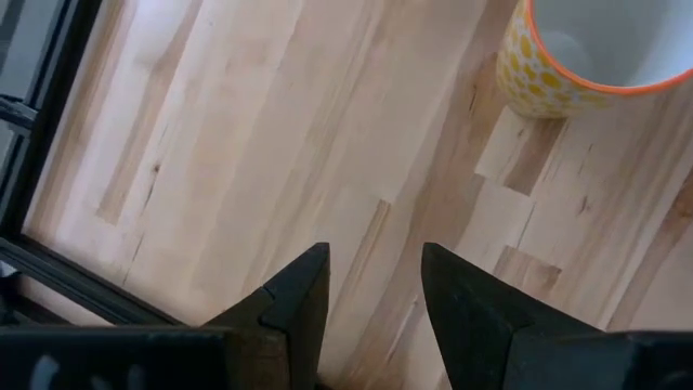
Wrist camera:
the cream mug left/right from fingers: 16.6 centimetres to the right.
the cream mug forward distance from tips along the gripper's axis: 17.7 centimetres.
